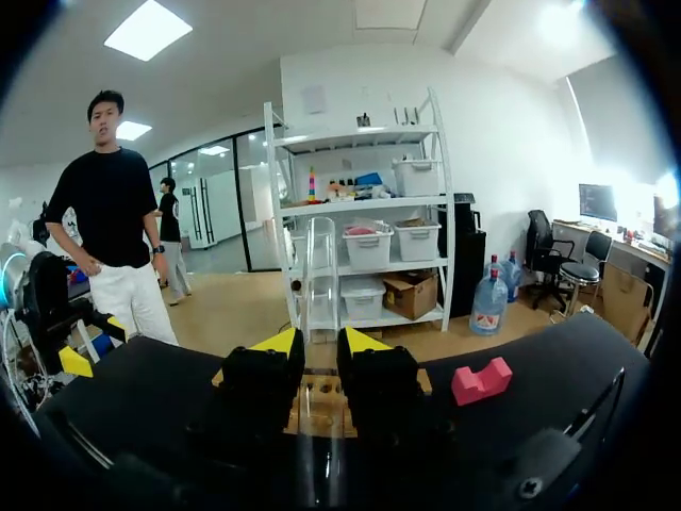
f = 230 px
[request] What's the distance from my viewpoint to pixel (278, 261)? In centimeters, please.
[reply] It's roughly 351.1 cm from the lens.
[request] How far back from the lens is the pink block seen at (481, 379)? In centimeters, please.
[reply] The pink block seen at (481, 379) sits about 21.8 cm away.
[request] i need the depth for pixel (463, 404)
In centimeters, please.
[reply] It's about 20.1 cm away.
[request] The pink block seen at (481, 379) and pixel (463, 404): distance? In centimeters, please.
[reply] roughly 4.6 cm
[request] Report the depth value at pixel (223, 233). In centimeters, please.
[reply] It's 363.9 cm away.
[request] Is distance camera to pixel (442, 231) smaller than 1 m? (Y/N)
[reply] N
